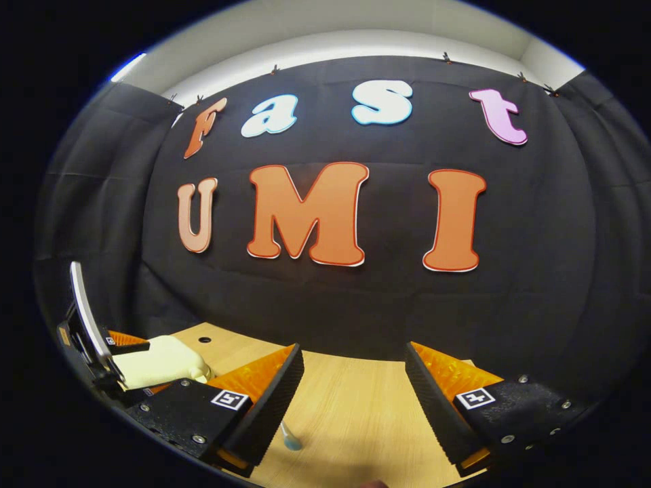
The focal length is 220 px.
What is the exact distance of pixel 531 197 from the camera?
0.40m

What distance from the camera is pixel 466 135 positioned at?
449 millimetres

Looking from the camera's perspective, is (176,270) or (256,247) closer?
(256,247)

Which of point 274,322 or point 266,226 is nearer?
point 266,226

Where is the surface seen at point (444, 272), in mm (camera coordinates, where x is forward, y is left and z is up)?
(506, -310, -85)

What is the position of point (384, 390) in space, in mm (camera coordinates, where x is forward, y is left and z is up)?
(464, -151, -464)

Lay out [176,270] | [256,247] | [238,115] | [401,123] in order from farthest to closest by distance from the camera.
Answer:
1. [176,270]
2. [238,115]
3. [256,247]
4. [401,123]

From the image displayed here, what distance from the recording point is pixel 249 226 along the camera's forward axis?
66.5cm

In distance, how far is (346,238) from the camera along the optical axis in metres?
0.57

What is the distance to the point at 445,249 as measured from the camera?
498 mm

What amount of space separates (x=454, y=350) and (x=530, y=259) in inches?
15.71

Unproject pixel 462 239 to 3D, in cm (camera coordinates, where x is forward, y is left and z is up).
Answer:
(48.2, -35.1, 1.6)

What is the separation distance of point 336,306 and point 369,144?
0.54 metres

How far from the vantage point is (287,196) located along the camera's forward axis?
61.4 centimetres

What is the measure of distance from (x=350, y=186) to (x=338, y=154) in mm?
120

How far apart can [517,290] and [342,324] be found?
548 millimetres

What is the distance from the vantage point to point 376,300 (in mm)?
573

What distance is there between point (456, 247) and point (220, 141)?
0.96 metres

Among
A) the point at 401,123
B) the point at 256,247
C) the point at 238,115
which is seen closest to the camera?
the point at 401,123

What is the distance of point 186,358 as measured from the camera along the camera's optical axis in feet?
1.24

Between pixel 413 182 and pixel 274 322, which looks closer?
pixel 413 182

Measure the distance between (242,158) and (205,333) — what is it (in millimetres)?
797

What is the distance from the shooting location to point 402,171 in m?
0.52
